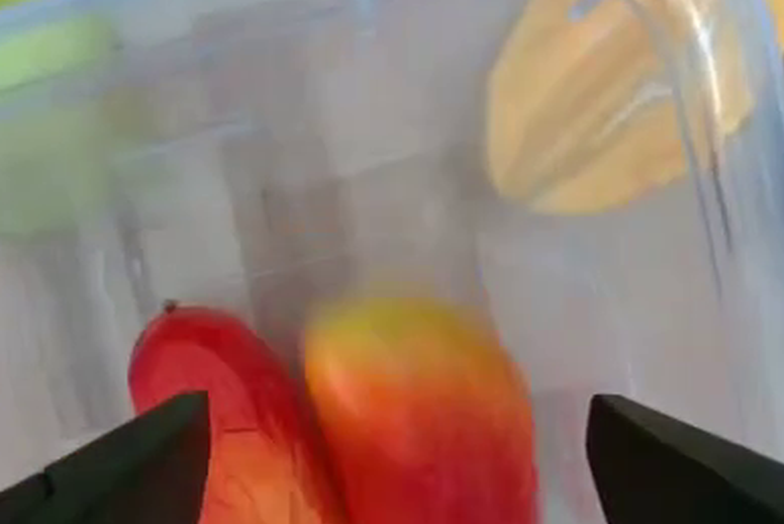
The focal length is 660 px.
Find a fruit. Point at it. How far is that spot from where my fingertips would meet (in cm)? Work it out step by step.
Where the fingertips would meet: at (401, 420), depth ≈ 10.9 cm
Fruit: at (415, 385), depth ≈ 18.4 cm
Forward = object depth − fingertip depth = 18.4 − 10.9 = 7.5 cm
Right of the fingertips ≈ 1.1 cm
Down from the fingertips ≈ 0.3 cm
Distance = √(forward² + right² + down²) = √(7.5² + 1.1² + 0.3²) = 7.6 cm
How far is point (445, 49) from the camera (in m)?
0.23
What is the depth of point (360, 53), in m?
0.23
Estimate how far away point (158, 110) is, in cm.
23.8
